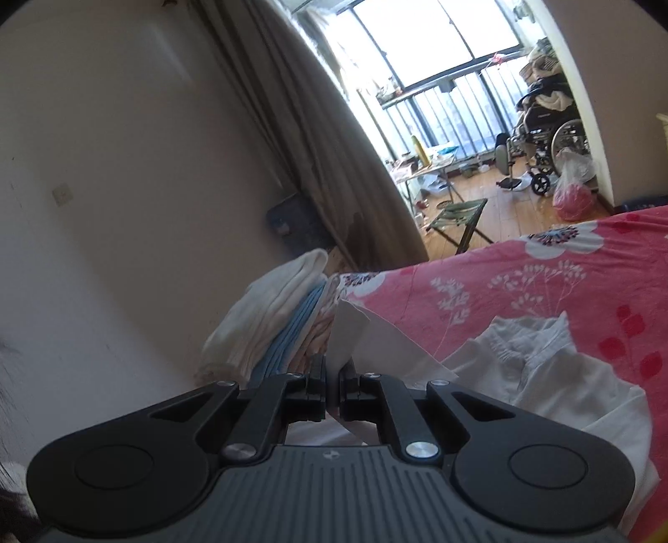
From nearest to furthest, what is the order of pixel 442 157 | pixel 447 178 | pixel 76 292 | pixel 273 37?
pixel 76 292 < pixel 273 37 < pixel 442 157 < pixel 447 178

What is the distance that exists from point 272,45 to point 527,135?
65.11 inches

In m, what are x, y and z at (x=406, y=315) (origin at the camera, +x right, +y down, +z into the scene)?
(0.167, 0.064, 0.690)

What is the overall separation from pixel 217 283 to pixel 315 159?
875 mm

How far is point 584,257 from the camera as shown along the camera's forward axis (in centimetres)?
48.8

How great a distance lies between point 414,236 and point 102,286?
5.392ft

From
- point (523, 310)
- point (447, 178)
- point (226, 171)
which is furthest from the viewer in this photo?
point (447, 178)

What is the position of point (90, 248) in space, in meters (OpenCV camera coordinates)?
(-1.051, -0.169, 1.053)

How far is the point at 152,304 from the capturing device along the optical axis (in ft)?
4.16

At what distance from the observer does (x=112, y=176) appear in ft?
3.74

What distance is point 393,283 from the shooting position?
0.82 meters

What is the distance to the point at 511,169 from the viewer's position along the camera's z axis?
1834 mm

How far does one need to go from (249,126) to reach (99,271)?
1.23 m

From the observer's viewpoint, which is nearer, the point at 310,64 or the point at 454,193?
the point at 310,64

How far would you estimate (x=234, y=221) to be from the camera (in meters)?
1.69

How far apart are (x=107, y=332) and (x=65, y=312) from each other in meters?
0.22

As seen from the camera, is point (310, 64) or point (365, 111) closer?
point (310, 64)

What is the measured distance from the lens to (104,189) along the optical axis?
1.11 metres

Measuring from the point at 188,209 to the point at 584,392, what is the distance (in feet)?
5.53

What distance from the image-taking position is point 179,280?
1390 millimetres

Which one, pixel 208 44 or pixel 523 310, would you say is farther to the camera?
pixel 208 44

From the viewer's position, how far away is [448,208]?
1.64 m

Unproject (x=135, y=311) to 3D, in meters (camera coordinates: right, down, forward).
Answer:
(-0.881, 0.107, 1.197)
